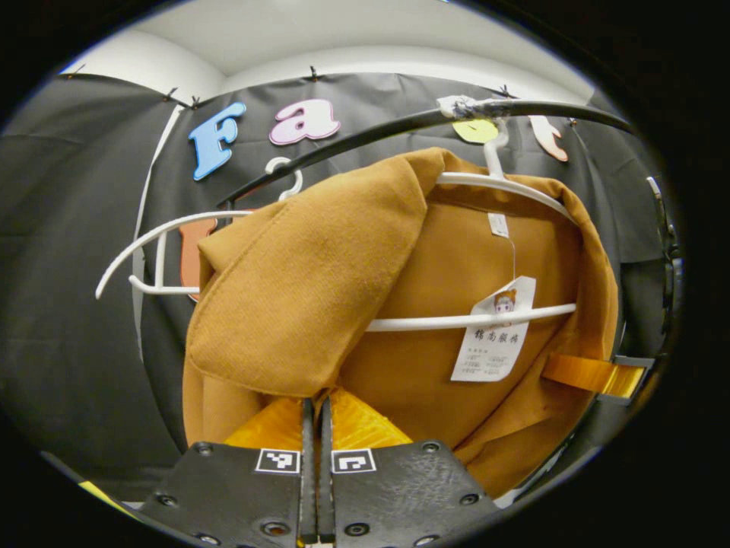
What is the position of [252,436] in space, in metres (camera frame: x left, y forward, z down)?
(0.041, 0.069, 0.075)

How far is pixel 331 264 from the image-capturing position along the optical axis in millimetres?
91

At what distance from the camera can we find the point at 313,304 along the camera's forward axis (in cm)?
8.6

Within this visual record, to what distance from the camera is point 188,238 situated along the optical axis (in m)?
0.552

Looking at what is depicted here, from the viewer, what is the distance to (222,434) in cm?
8.3

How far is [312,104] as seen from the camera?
0.565 m

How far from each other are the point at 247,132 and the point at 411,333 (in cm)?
78.4

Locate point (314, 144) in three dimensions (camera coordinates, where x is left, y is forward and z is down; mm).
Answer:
(119, 564, -402)

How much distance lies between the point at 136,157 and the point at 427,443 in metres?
0.967

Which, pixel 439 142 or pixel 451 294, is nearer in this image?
pixel 451 294

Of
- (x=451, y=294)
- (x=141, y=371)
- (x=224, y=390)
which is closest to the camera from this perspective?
(x=224, y=390)

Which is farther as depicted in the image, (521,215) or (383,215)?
(521,215)

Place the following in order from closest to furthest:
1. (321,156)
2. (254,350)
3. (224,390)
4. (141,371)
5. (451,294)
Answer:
(254,350), (224,390), (451,294), (321,156), (141,371)

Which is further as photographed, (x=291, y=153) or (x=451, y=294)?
(x=291, y=153)

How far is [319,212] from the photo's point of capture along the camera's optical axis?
0.299 feet

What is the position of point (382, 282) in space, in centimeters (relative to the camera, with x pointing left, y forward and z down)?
(-0.8, 10.1, 0.4)

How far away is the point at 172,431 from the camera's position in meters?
0.522

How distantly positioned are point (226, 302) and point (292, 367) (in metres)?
0.036

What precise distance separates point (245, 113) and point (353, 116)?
0.361 meters

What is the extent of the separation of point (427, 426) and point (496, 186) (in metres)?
0.176

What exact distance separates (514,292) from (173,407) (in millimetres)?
1026

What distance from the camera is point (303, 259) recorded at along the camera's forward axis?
0.289 ft

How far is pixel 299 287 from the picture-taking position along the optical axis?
0.282 ft
